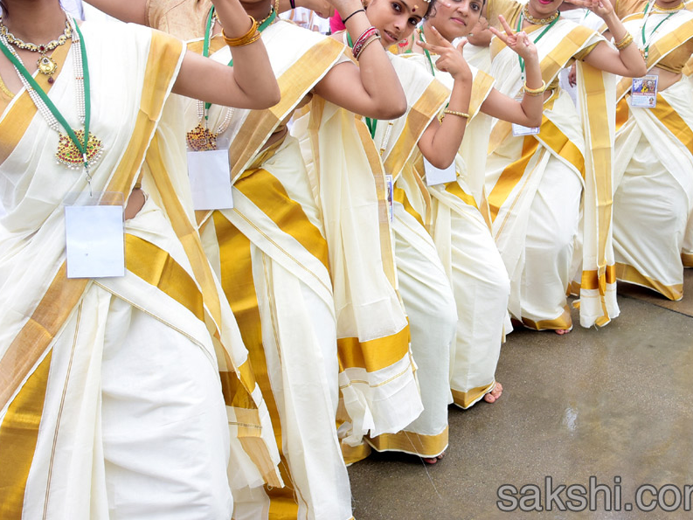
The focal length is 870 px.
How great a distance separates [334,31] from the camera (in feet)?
10.8

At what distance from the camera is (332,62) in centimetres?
236

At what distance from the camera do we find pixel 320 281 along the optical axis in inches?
96.0

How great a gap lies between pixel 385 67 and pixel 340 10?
8.7 inches

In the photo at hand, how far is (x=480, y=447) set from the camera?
3.12 meters

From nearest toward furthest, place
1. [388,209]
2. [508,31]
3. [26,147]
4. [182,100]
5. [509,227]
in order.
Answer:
[26,147]
[182,100]
[388,209]
[508,31]
[509,227]

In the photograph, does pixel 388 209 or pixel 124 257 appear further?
pixel 388 209

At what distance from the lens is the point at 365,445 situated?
3.07m

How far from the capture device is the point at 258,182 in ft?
7.90

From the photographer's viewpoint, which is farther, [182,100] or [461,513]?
[461,513]

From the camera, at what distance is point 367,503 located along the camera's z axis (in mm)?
2821

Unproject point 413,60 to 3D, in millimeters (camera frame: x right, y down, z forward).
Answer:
(239, -709, 3059)

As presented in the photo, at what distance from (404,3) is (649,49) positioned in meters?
2.07

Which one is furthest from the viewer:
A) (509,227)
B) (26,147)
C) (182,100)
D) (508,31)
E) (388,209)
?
(509,227)

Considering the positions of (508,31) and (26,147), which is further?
(508,31)

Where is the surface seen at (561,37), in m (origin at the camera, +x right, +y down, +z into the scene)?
(0.95, -0.98, 3.79)

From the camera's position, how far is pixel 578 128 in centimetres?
398

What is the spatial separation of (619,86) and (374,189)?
7.78 feet

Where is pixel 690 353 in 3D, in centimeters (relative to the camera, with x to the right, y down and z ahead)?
(149, 40, 381)

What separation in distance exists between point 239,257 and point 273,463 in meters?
0.56

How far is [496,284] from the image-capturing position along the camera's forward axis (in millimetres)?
3306

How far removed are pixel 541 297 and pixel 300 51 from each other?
206cm

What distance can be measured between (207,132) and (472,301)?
1.38 meters
